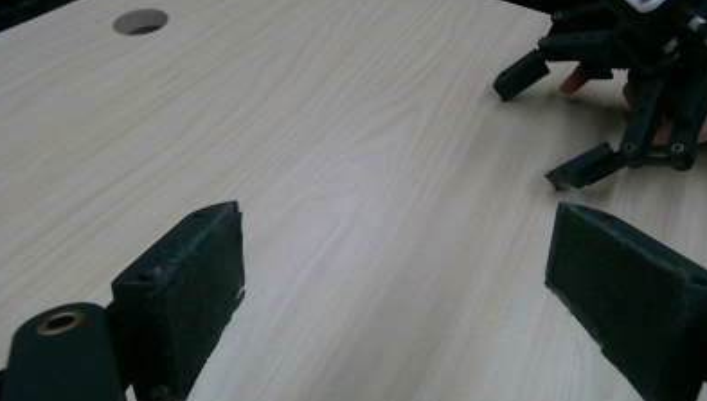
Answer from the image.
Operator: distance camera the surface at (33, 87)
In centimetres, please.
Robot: 31.3 centimetres
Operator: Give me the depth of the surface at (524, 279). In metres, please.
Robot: 0.220 metres
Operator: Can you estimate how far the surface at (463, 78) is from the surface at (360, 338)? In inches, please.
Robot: 9.5 inches
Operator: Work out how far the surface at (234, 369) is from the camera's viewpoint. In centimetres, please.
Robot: 18.8 centimetres
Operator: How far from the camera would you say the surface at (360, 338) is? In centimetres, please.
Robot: 19.8 centimetres
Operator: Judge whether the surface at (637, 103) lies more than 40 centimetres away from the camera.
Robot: no
